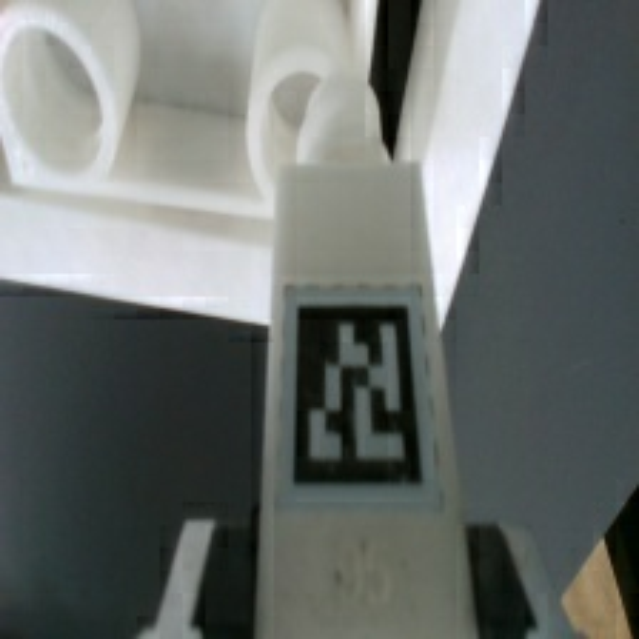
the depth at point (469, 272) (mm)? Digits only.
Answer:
191
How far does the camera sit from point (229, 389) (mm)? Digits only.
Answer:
216
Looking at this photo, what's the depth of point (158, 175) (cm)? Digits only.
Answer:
14.1
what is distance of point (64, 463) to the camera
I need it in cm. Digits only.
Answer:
23.4
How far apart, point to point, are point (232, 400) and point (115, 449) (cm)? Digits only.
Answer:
6.5
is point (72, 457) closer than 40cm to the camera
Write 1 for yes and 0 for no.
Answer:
1
